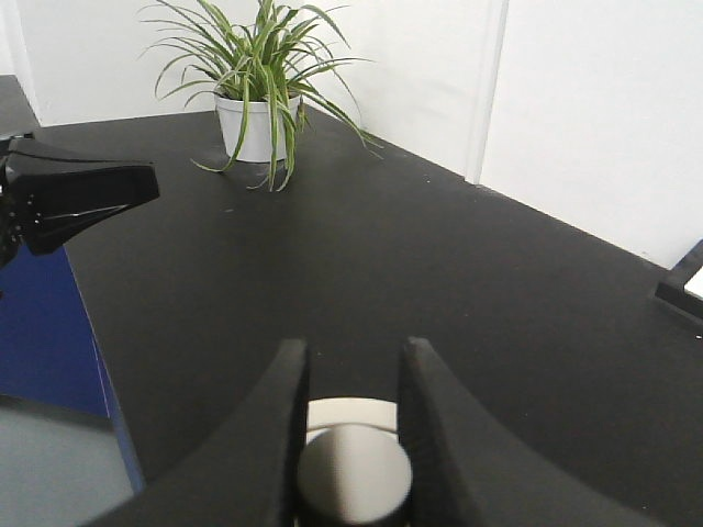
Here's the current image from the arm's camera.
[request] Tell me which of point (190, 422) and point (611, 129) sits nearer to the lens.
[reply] point (190, 422)
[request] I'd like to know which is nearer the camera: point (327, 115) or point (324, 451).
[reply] point (324, 451)
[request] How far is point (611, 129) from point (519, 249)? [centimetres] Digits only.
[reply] 23.2
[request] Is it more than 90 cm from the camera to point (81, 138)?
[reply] Yes.
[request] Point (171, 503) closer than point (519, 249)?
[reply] Yes.
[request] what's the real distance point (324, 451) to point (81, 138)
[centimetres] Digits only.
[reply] 131.4
